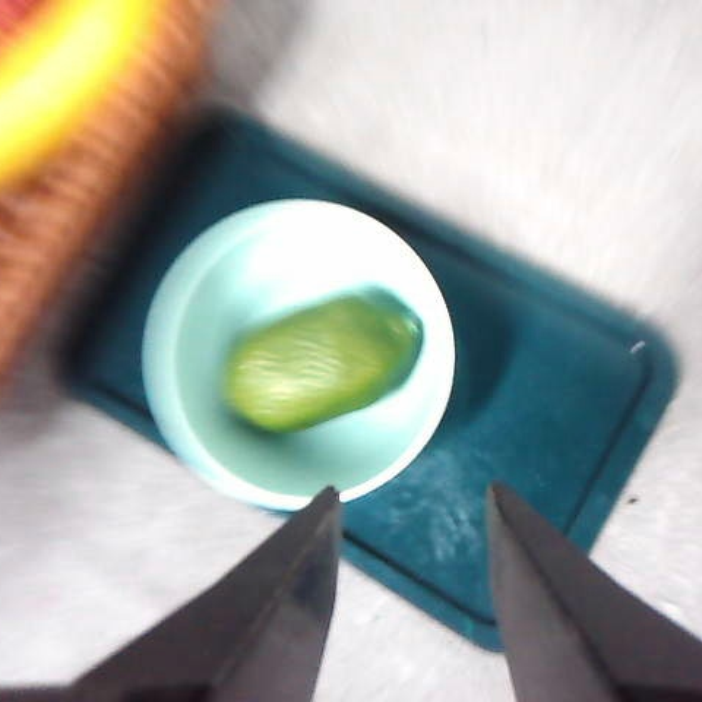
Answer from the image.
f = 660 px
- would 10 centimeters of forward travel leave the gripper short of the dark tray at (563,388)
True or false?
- True.
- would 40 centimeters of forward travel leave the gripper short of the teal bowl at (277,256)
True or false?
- False.
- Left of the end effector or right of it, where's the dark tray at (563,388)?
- Right.
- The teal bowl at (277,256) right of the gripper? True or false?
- False.
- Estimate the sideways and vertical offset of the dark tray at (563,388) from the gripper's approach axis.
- Right 6.9 centimeters, then down 5.4 centimeters.
